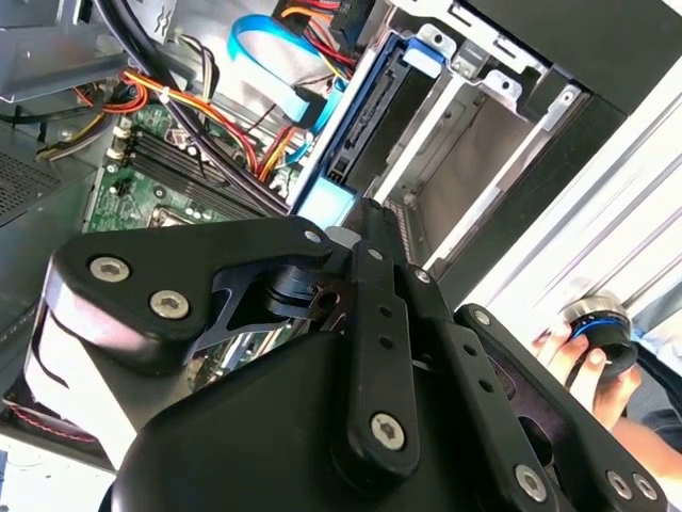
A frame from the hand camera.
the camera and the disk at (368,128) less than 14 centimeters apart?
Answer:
no
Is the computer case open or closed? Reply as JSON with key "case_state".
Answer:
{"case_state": "open"}
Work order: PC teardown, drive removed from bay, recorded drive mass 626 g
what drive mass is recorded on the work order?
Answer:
626 g
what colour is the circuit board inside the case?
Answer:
The circuit board is green.
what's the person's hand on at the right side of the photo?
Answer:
The hand is on a round black knob-like device with a silver-coloured metal part.
